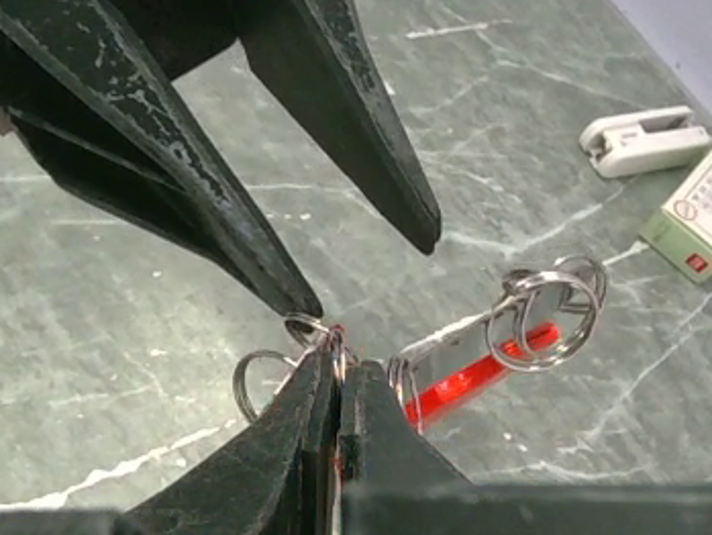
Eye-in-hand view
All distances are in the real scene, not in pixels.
**Question:** Calculate the distance from point (608, 182) to point (327, 17).
**Answer:** Roughly 18.2 inches.

**Question:** What's the depth of point (433, 105) in this frame?
**Answer:** Roughly 22.5 inches.

**Question:** Which one is deeper in the image, point (115, 348) or point (627, 96)?
**Answer:** Point (627, 96).

**Question:** Distance of point (608, 182) from the lens?
**Answer:** Roughly 22.9 inches.

**Question:** Point (66, 258) — depth?
**Answer:** Roughly 16.7 inches.

**Question:** What distance is point (317, 9) from the camera at?
**Answer:** Roughly 6.3 inches.

**Question:** Report the depth value at point (327, 17).
**Answer:** Roughly 6.3 inches.

**Question:** Distance of point (66, 258) relative to point (433, 105)?
**Answer:** Roughly 10.9 inches.

